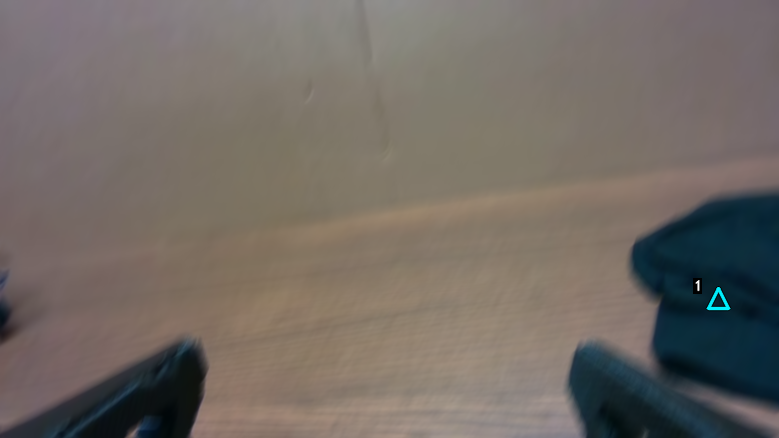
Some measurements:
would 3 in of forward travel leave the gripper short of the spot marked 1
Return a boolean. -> True
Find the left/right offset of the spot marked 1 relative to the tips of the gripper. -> Right 10.7 in.
